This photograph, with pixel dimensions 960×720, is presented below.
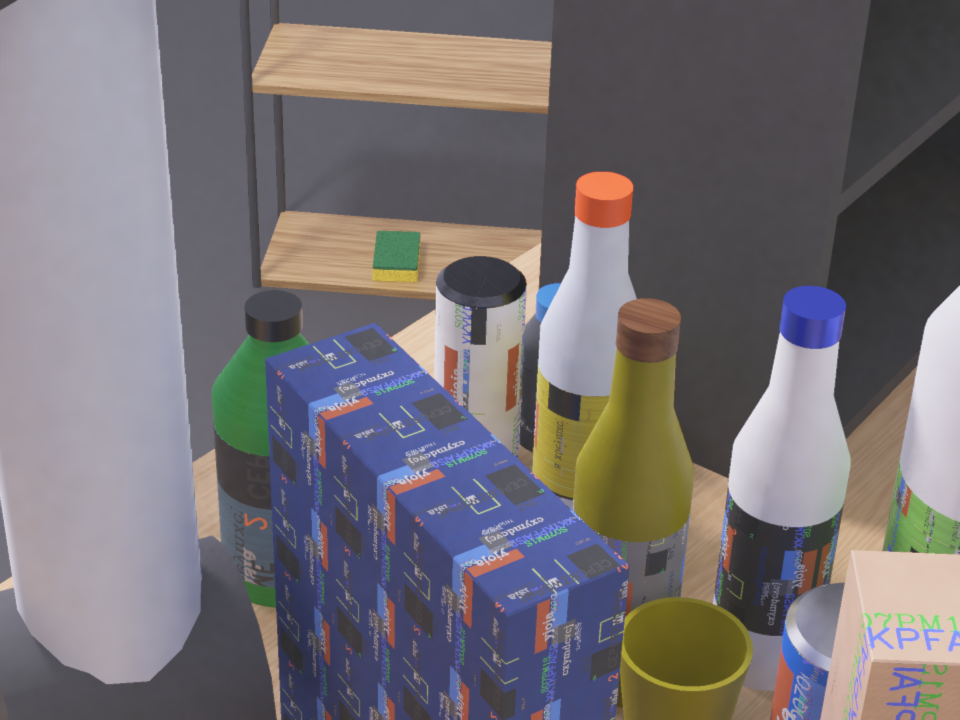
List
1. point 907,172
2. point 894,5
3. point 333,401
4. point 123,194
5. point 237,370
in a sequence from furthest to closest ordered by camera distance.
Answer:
point 907,172 → point 894,5 → point 237,370 → point 333,401 → point 123,194

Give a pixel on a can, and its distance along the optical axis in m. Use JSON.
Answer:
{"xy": [483, 341], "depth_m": 1.125}

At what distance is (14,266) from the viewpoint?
0.714 metres

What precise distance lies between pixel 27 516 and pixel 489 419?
418mm

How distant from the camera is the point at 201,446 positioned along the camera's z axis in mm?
2231

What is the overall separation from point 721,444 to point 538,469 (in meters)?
0.133

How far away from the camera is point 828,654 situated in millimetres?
895

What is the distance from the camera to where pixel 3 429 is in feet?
2.516

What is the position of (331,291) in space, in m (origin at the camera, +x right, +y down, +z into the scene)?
(-0.192, -0.089, 2.506)

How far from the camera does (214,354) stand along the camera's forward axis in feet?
7.818

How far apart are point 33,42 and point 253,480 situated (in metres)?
0.417

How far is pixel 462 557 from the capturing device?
2.414 feet

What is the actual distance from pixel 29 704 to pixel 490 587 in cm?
22.3

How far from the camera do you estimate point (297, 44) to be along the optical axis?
243.9 cm

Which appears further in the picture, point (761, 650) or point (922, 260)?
point (922, 260)

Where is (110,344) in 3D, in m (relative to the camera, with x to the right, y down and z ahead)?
(-0.140, -0.006, 0.736)

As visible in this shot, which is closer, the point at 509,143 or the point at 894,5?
the point at 894,5

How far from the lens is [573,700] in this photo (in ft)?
2.494
